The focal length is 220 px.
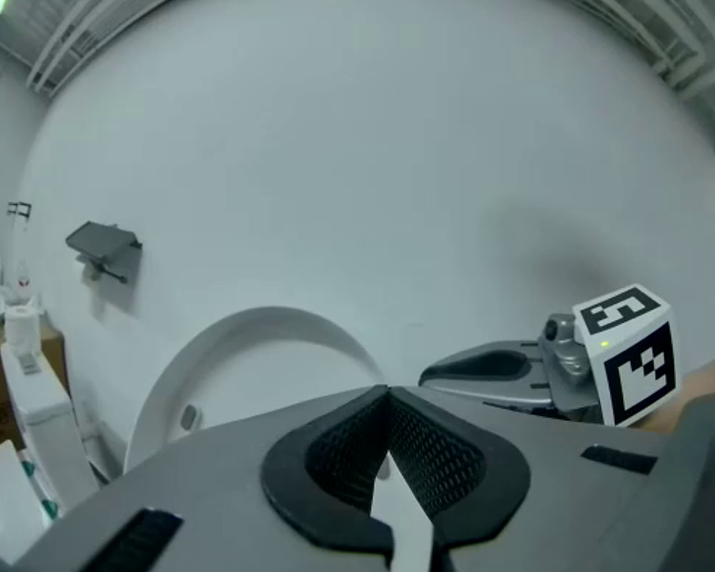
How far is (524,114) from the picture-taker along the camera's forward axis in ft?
0.98

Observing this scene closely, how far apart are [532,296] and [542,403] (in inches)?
11.49

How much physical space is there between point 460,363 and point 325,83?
21.00 inches

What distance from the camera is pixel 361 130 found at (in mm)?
341

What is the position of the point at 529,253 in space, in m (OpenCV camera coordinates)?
(0.297, -0.055, 0.314)

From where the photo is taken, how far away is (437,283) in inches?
13.10

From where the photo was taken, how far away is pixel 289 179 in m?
0.36

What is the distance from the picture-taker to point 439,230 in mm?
331

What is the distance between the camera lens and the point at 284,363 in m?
0.36

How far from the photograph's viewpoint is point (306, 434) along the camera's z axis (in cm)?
6.5

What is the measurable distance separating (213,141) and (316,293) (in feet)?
1.32

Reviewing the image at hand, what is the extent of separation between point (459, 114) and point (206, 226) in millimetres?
523

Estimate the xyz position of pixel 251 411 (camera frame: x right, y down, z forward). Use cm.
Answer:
(-20.0, 23.0, 36.3)

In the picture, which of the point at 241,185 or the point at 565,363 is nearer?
the point at 565,363

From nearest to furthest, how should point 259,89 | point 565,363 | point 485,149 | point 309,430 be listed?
point 309,430 → point 565,363 → point 485,149 → point 259,89

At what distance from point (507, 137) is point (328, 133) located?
1.103 feet

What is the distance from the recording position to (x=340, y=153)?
0.35m

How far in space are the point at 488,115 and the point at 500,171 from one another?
0.12m

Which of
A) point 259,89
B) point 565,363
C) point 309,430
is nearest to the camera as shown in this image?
point 309,430

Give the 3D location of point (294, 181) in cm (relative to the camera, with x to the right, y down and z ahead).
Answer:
(-11.2, -18.1, 35.7)

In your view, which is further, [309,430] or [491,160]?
[491,160]

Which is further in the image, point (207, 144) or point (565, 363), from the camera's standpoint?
point (207, 144)

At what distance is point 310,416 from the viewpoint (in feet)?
0.25
